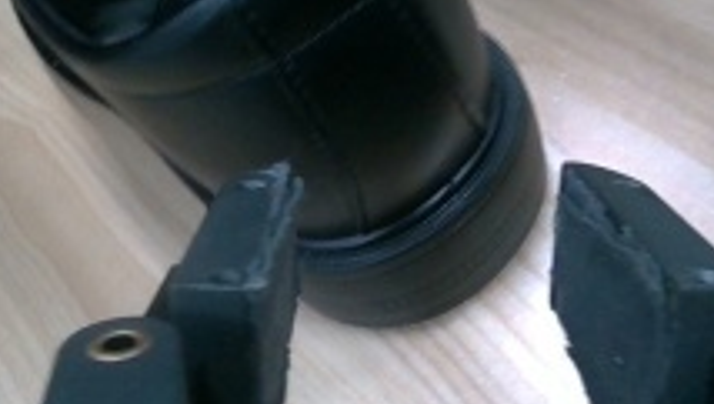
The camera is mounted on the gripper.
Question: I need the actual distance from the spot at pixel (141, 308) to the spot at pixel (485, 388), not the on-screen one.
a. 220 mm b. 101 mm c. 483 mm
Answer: b

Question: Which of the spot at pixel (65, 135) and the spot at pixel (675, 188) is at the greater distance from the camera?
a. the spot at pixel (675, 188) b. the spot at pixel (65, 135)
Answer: b

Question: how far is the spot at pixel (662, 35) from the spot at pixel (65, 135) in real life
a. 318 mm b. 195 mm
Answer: b

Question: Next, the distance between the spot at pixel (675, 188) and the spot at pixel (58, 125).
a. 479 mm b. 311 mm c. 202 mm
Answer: c

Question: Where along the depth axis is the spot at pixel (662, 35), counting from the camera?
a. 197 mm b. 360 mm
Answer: a

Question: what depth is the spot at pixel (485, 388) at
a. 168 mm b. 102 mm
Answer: a

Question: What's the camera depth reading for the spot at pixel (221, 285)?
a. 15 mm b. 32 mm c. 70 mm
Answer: c

